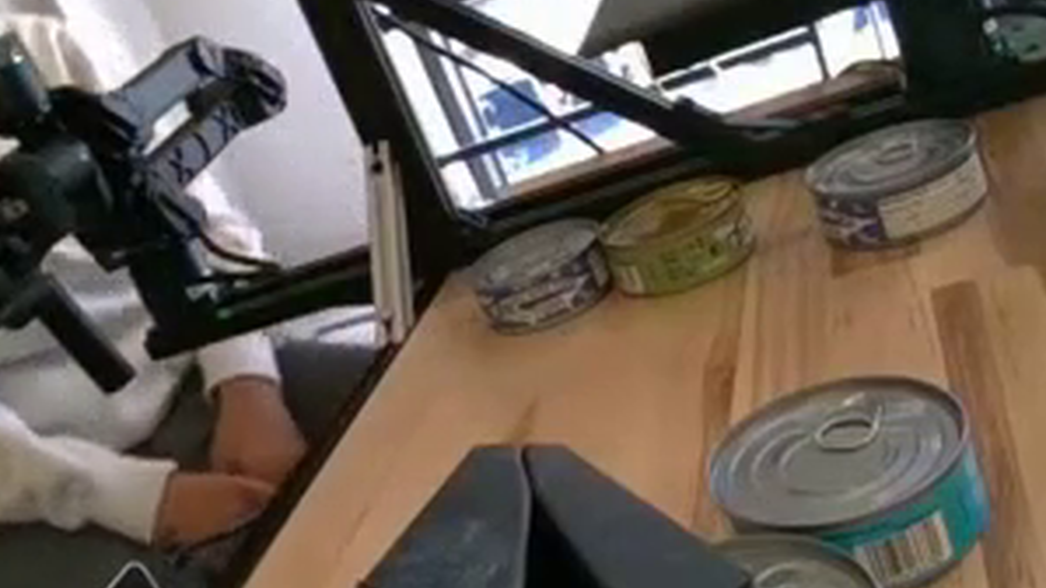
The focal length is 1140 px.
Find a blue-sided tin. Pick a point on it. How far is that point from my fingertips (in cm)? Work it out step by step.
Where the fingertips would meet: at (537, 491), depth ≈ 10.9 cm
Blue-sided tin: at (848, 463), depth ≈ 36.5 cm
Ahead = object depth − fingertip depth = 36.5 − 10.9 = 25.6 cm
Right of the fingertips ≈ 12.4 cm
Down from the fingertips ≈ 3.5 cm
Distance = √(ahead² + right² + down²) = √(25.6² + 12.4² + 3.5²) = 28.7 cm
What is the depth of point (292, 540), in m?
0.553
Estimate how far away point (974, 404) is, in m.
0.425
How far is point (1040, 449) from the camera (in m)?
0.386
